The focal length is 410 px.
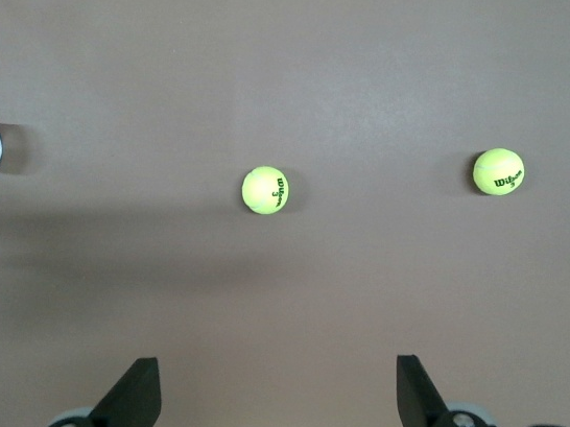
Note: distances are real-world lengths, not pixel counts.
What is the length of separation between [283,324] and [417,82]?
42.7 cm

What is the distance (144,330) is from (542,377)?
2.185ft

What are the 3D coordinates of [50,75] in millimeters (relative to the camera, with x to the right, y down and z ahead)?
(-344, -203, 609)

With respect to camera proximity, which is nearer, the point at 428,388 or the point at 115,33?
the point at 428,388

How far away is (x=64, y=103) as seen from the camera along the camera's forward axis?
61.4 centimetres

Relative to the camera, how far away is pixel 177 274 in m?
0.647

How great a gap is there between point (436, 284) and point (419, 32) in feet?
1.263

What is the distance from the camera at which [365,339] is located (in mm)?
652

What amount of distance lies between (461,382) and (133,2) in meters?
0.784

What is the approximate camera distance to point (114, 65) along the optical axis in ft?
1.981

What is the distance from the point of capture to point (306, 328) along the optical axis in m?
0.653

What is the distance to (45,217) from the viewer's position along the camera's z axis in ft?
2.101

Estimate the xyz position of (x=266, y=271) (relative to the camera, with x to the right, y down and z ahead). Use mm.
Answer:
(-28, 93, 642)

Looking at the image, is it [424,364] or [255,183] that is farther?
[424,364]

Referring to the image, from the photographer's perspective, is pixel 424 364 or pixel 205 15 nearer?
pixel 205 15

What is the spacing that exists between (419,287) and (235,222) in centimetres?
31.0

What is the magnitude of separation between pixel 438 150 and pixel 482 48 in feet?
0.528

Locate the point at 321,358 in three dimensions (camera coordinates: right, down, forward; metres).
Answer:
(0.060, 0.239, 0.660)

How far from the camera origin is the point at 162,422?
686mm

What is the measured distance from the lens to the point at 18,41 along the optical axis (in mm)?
603

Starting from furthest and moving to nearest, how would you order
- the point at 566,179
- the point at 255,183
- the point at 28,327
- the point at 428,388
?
the point at 28,327
the point at 566,179
the point at 255,183
the point at 428,388

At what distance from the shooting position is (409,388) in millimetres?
128

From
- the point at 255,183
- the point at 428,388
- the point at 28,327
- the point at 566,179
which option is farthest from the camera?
the point at 28,327
